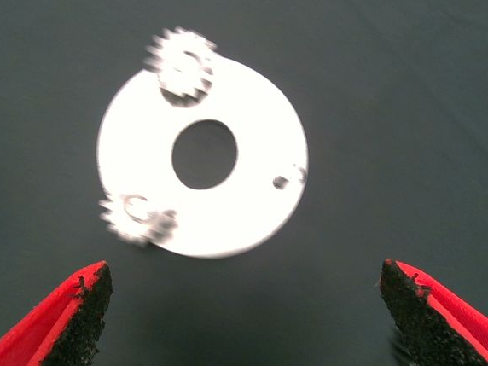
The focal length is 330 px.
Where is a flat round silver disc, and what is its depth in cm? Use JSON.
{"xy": [240, 215], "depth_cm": 22.2}
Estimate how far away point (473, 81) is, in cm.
24.0
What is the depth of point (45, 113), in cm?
22.2
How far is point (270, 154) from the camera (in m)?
0.225
